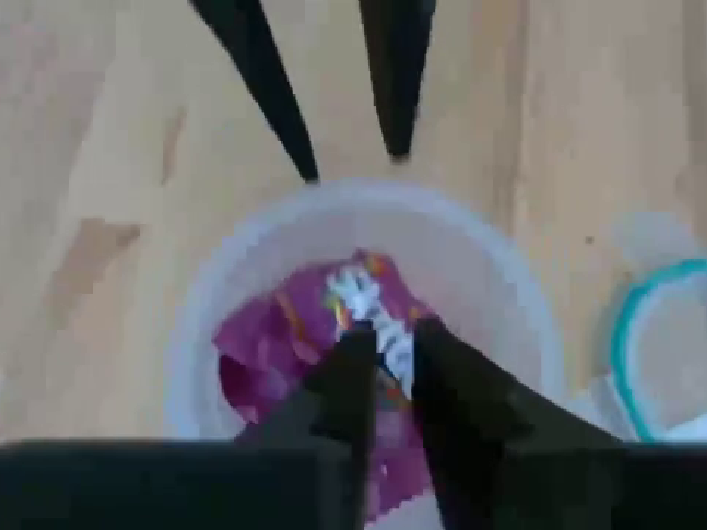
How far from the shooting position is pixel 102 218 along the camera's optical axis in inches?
8.42

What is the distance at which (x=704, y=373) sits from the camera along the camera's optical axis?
20.7 cm

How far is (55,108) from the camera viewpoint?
22.9cm

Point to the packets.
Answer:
(279, 354)

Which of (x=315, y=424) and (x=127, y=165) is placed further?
(x=127, y=165)

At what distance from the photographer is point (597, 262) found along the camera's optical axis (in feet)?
0.723

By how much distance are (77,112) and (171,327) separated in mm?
119

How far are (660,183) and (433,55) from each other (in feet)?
0.430

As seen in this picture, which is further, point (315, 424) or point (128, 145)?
point (128, 145)

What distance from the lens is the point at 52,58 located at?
23.6 cm

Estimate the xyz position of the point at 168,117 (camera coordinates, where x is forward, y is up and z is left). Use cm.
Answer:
(23.1, 7.2, 9.0)

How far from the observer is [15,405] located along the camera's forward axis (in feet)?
0.616

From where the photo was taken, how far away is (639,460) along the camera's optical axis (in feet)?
0.116

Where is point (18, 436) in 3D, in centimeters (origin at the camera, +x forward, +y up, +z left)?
(18.5, -6.7, 13.2)

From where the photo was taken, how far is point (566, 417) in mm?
63

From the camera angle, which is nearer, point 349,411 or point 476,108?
point 349,411

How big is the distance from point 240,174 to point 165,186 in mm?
35

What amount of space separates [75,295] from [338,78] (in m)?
0.160
